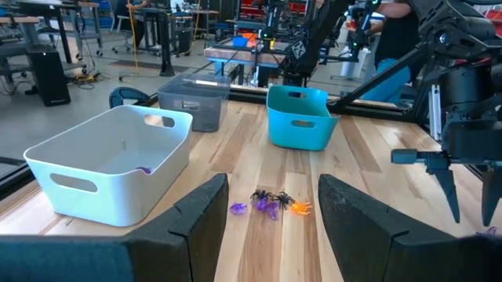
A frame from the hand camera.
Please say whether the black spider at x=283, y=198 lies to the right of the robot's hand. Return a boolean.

True

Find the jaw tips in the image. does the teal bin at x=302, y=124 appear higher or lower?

Higher

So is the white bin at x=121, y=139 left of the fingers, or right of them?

left

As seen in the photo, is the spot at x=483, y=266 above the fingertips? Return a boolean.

False

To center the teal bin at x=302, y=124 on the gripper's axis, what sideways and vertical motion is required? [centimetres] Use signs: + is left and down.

-8.6, 8.0

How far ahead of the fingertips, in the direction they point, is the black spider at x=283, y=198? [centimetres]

22.6

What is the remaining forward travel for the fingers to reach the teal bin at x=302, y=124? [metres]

0.389

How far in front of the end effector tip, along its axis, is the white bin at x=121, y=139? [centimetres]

32.1

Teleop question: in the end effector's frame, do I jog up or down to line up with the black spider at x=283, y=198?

down

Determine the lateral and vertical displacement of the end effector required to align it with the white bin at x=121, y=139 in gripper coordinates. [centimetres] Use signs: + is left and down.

24.2, 9.0

